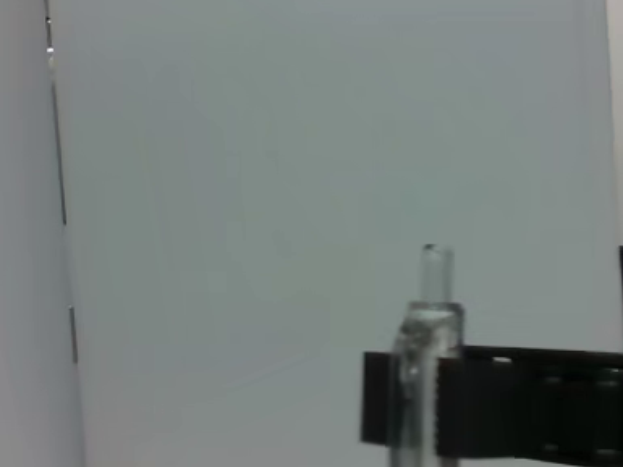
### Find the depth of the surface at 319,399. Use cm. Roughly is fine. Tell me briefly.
Along the camera's viewing axis, the surface at 319,399 is 72 cm out.

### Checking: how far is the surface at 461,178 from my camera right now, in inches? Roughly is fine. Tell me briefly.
In this image, the depth of the surface at 461,178 is roughly 27 in.

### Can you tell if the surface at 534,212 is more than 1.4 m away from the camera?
No

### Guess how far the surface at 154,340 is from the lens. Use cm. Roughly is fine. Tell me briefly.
The camera sees the surface at 154,340 at a depth of 75 cm.

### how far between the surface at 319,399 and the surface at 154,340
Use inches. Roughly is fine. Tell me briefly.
The distance separating the surface at 319,399 and the surface at 154,340 is roughly 5 in.

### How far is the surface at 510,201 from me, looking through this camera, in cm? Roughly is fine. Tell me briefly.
From the viewpoint of this photo, the surface at 510,201 is 68 cm away.

